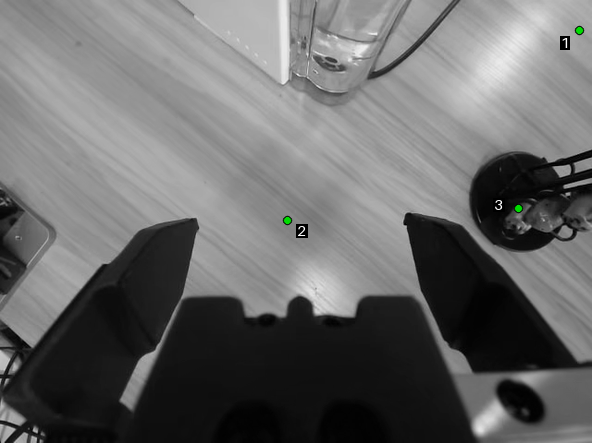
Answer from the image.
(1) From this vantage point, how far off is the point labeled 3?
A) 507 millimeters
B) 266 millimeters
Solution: B)
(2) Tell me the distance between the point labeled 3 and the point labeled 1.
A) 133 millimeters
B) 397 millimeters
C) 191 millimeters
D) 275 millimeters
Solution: D)
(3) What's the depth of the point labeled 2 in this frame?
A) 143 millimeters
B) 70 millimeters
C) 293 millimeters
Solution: C)
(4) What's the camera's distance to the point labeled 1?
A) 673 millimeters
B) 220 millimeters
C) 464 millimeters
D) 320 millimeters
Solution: D)
